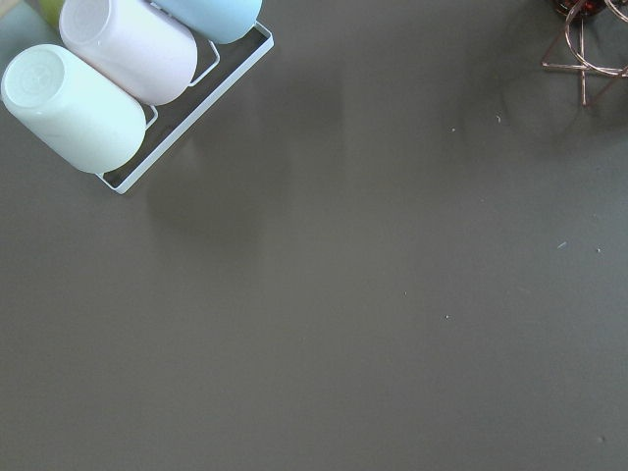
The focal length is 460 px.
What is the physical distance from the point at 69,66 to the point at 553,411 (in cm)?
46.8

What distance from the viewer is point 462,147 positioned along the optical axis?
45.0 cm

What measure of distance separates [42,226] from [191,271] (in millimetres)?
162

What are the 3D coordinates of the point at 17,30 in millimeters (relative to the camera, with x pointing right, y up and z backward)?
(-249, 174, -379)

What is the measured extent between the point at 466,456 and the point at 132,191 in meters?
0.397

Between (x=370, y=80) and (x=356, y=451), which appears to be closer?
(x=356, y=451)

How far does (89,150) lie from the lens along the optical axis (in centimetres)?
35.4

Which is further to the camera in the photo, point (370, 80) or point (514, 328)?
point (370, 80)

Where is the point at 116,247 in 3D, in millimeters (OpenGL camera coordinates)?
(-195, -9, -448)

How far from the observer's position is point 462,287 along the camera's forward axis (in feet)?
1.378

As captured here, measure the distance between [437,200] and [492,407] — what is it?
19.2 cm

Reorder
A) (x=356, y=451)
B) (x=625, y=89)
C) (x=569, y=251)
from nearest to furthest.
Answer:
(x=356, y=451) < (x=569, y=251) < (x=625, y=89)

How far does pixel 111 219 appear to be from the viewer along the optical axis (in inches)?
17.91

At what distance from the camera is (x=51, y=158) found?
0.473 meters

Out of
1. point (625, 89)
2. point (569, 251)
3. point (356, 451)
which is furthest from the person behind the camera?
point (625, 89)

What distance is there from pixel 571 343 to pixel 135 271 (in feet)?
1.336

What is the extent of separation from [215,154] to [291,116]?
0.087 meters

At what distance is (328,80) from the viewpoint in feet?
1.556

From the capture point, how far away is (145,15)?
1.127 feet

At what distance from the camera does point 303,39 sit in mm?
487

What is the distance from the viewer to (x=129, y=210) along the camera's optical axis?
0.456m

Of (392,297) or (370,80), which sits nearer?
(392,297)

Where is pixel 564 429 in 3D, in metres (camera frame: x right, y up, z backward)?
(0.214, -0.164, -0.389)
